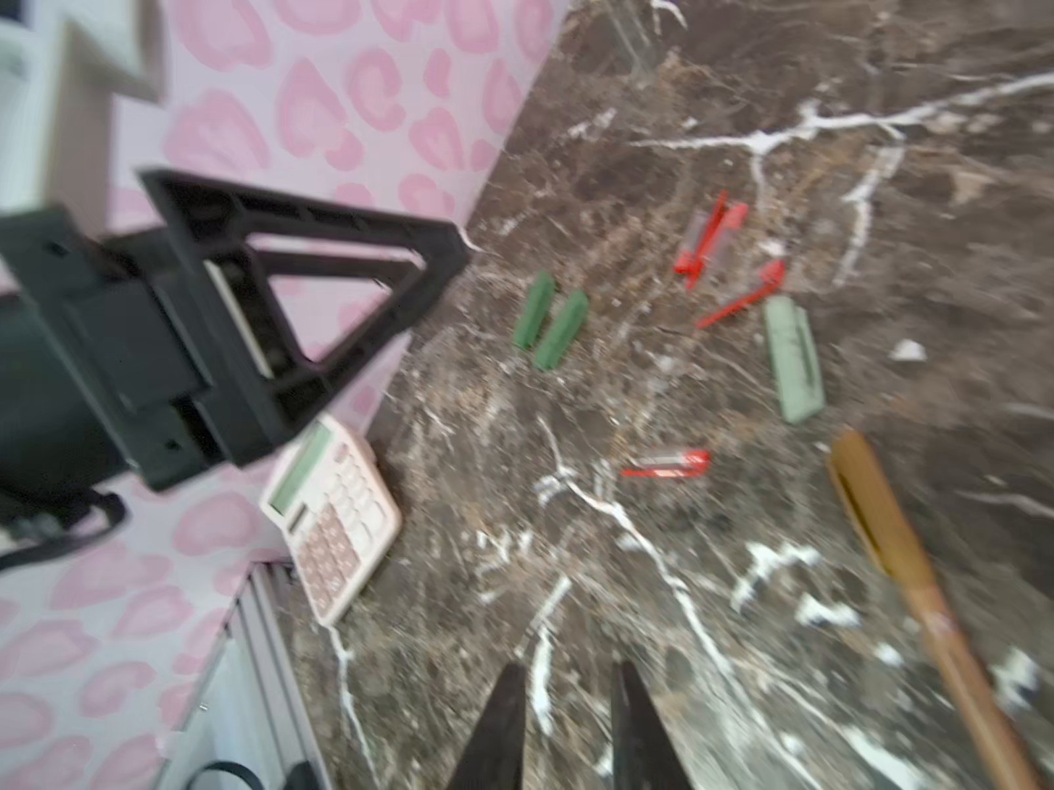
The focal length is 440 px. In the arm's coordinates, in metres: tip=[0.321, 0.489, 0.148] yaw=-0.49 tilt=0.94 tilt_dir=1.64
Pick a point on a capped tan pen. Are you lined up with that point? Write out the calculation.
Capped tan pen: pixel (943, 616)
Spot straight below the gripper: (746, 591)
Error right in the image ~ 0.070 m
Error up in the image ~ -0.004 m
Image right, in the arm's axes = (cos(yaw), sin(yaw)) = (cos(-0.49), sin(-0.49)) = (0.882, -0.471)
Image up, in the arm's axes = (-sin(yaw), cos(yaw)) = (0.471, 0.882)
Move = error right * image right + error up * image up = 0.070 * (0.882, -0.471) + (-0.004) * (0.471, 0.882) = (0.060, -0.036) m
Target = tip + move = (0.321, 0.489) + (0.060, -0.036) = (0.381, 0.453) m
Length of the move = sqrt(0.060**2 + (-0.036)**2) = 0.070 m
Lined up (within 0.02 m)? 0.070 >= 0.02, so no
